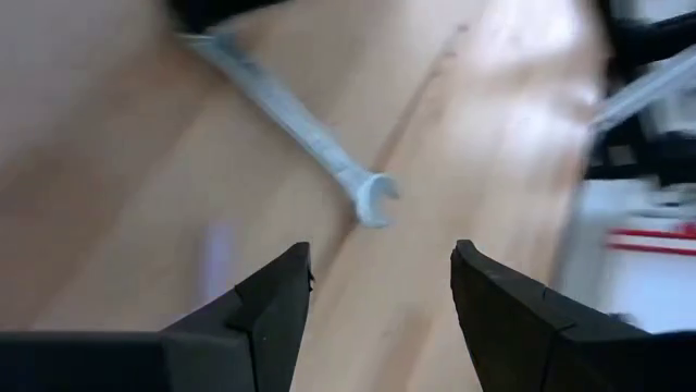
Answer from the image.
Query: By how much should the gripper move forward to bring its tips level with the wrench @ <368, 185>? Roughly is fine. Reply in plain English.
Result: The axial distance from the jaws to the wrench @ <368, 185> is 8 centimetres.
